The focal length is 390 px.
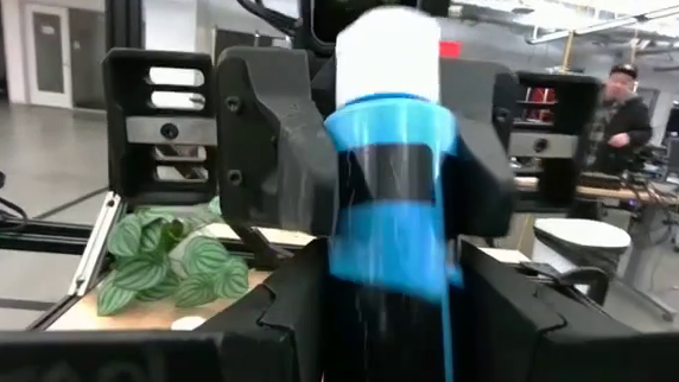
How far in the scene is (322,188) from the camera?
76 mm

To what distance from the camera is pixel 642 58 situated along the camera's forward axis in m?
4.539

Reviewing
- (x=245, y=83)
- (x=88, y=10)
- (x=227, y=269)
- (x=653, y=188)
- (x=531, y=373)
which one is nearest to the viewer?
(x=531, y=373)

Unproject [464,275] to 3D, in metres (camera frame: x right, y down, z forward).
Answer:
(0.028, 0.019, 0.084)

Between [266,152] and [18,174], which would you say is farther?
[18,174]

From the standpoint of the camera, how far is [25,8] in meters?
4.360

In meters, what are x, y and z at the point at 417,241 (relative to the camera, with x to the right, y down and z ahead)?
(0.016, 0.010, 0.079)

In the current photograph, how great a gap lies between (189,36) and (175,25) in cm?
19.1

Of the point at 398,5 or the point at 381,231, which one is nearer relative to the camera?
the point at 381,231

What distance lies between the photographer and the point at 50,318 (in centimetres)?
44.9

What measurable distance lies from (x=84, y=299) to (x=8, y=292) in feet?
6.223

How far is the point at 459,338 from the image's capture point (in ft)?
0.284

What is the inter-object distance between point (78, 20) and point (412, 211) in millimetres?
5663

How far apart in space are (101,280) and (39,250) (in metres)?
0.155

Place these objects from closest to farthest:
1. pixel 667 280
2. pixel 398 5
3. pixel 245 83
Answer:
pixel 245 83 < pixel 398 5 < pixel 667 280

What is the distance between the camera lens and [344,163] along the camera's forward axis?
0.279ft

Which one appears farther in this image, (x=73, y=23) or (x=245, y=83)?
(x=73, y=23)

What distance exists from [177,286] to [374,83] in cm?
48.0

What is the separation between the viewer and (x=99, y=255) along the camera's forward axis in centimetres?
52.5

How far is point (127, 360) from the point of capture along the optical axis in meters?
0.035

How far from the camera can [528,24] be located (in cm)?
459.9

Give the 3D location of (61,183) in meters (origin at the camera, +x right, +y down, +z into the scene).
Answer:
(-2.288, -0.064, 3.164)

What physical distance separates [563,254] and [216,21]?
431.9 centimetres
